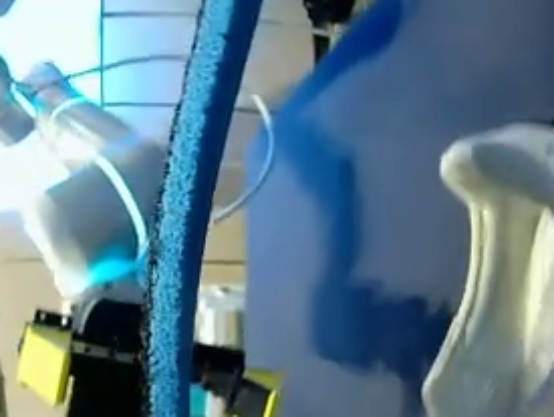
Length of the straight line joining pixel column 353, row 200 and the insole located at column 186, row 311? 0.460 metres
Length of the straight line joining pixel column 274, row 142 and pixel column 295, row 260? 0.251 metres
Length of the straight line joining pixel column 287, row 214 and pixel column 174, row 218? 0.677 metres
Length of the straight line joining pixel column 75, row 268 and pixel column 385, row 144? 0.335 metres
